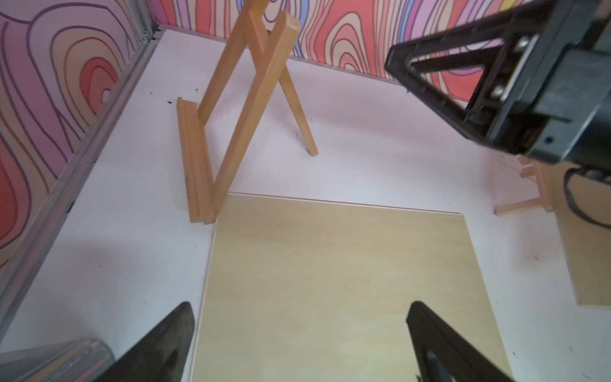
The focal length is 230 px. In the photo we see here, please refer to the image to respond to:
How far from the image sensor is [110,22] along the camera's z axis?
422 millimetres

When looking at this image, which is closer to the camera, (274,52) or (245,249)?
(274,52)

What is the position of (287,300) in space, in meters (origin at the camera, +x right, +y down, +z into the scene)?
(-0.025, 0.142, 0.323)

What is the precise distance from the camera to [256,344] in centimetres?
29.4

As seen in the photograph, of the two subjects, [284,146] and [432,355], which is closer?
[432,355]

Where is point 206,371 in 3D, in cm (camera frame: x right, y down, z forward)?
(-11.7, 19.9, 27.2)

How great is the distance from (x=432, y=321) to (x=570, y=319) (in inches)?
22.06

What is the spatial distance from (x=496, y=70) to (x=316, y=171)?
311 mm

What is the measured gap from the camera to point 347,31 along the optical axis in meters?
0.524

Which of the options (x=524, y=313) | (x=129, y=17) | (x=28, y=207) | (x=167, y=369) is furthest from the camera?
(x=129, y=17)

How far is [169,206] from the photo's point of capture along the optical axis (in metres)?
0.341

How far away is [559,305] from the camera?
1.388 feet

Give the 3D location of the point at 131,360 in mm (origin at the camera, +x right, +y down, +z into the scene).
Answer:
(-49, 45, 65)

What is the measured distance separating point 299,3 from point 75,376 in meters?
0.627

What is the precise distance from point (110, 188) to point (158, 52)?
29.2cm

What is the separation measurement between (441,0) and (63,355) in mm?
763

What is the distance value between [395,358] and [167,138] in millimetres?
473

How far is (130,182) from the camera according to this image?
34.2 centimetres

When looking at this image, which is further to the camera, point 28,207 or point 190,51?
point 190,51

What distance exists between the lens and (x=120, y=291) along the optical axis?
0.940 ft

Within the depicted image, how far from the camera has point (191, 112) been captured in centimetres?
36.3

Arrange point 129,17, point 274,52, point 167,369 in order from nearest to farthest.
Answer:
point 167,369 < point 274,52 < point 129,17

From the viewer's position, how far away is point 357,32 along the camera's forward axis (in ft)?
1.726
